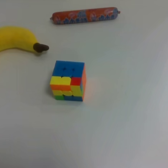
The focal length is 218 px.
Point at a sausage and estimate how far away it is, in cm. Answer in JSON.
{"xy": [85, 15], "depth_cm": 62.1}
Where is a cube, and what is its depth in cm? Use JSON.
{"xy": [69, 81], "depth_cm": 39.9}
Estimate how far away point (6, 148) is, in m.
0.388
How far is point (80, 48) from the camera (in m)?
0.551
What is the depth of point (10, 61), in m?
0.518
